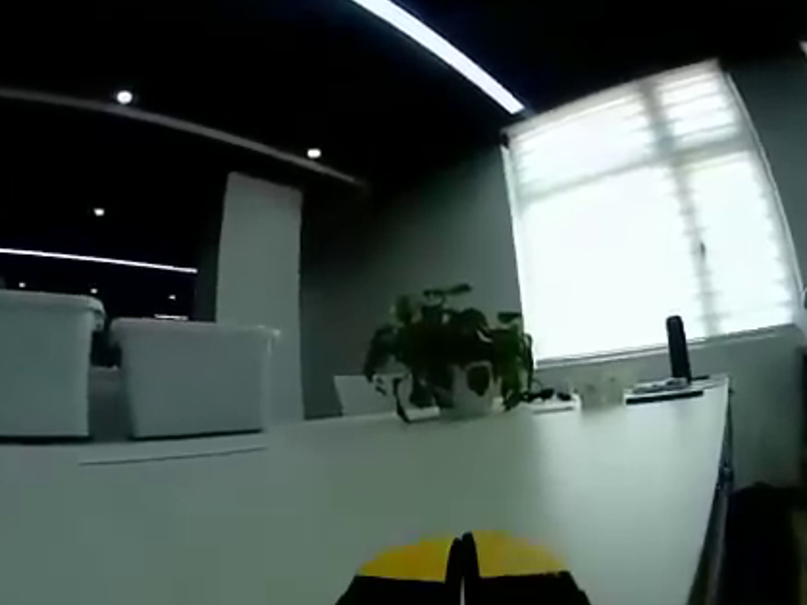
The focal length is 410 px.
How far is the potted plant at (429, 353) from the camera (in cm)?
100.9
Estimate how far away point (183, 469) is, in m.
0.383
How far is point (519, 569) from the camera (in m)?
0.088
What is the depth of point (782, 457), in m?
1.532
